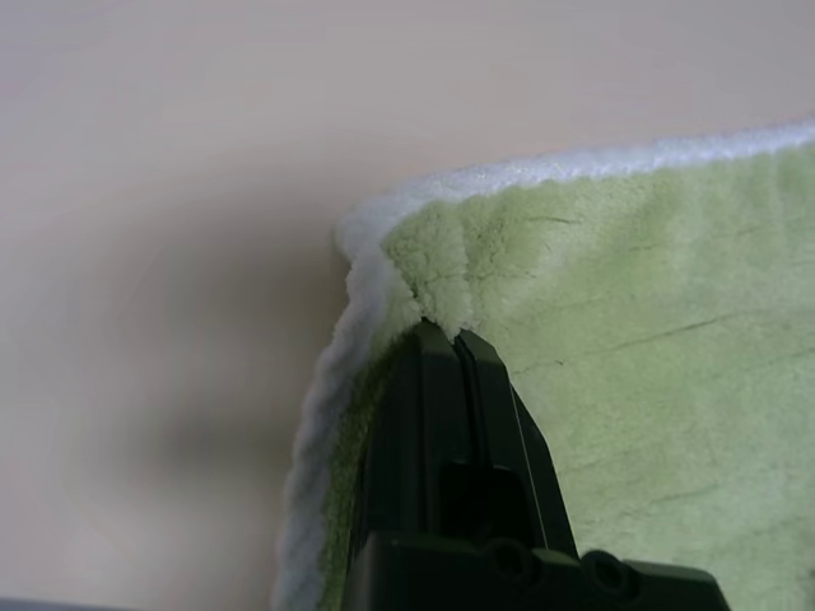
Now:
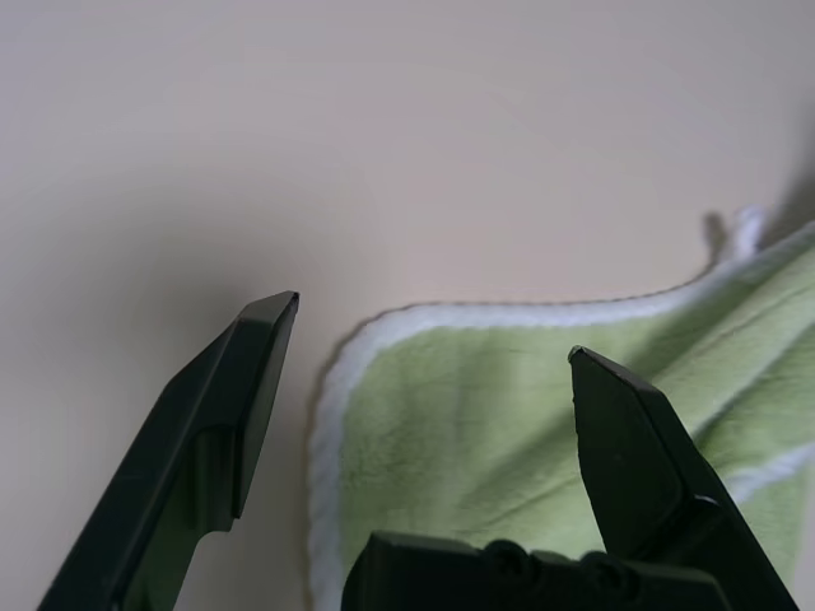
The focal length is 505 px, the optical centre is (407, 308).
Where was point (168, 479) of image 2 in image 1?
on the gripper
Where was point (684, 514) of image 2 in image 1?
on the gripper
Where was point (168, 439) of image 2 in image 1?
on the gripper
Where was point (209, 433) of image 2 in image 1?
on the gripper
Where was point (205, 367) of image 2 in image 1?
on the gripper
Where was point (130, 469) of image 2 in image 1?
on the gripper
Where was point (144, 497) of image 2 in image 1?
on the gripper
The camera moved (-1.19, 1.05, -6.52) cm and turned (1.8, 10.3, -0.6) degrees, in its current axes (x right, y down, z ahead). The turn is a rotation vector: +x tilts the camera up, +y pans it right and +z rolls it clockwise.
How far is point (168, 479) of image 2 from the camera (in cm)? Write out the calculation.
Match in image 1: it moves with the camera, so can't triangulate
Depth by eye ≈ 6.7 cm
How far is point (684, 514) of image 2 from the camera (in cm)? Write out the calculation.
Match in image 1: it moves with the camera, so can't triangulate
Depth by eye ≈ 8.0 cm
